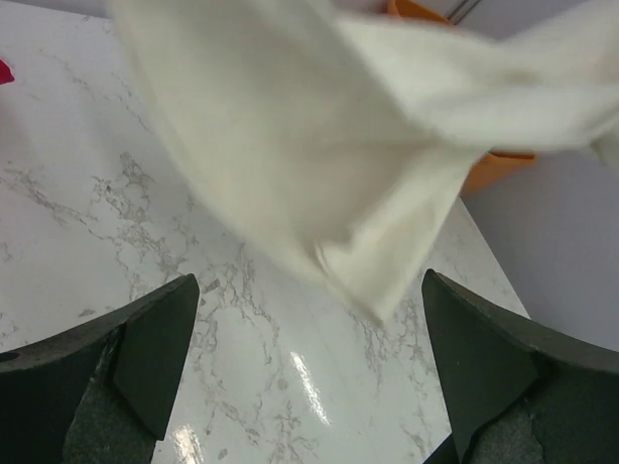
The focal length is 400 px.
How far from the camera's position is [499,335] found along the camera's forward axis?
8.8 cm

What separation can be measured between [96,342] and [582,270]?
0.899 metres

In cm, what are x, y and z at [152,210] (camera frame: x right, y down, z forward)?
(-17.7, -2.5, 44.6)

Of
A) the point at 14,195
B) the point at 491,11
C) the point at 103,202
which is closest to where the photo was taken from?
the point at 14,195

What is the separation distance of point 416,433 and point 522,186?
0.562m

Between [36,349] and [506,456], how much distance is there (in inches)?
4.02

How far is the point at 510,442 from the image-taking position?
0.273 feet

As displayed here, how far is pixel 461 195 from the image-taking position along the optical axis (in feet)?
2.992

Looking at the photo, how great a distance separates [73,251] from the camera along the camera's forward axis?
38.0 centimetres

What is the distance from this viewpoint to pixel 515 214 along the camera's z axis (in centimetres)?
83.7

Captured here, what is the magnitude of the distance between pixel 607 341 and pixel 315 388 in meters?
0.651

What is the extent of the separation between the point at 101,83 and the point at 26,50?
79 millimetres

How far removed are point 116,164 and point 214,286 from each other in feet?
0.583

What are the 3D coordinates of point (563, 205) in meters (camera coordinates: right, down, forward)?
(0.501, -0.053, 0.769)

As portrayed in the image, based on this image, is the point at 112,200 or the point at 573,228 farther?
the point at 573,228

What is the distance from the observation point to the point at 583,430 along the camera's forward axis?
0.062 metres

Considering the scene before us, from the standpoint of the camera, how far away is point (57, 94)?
44.7cm

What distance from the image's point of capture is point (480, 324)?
0.098 metres

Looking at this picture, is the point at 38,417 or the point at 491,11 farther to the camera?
the point at 491,11

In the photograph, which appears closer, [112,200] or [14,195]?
[14,195]

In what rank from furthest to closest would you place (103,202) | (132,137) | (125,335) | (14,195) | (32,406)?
1. (132,137)
2. (103,202)
3. (14,195)
4. (125,335)
5. (32,406)

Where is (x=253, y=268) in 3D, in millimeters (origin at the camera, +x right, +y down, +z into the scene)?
(-69, 45, 486)

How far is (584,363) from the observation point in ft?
0.217
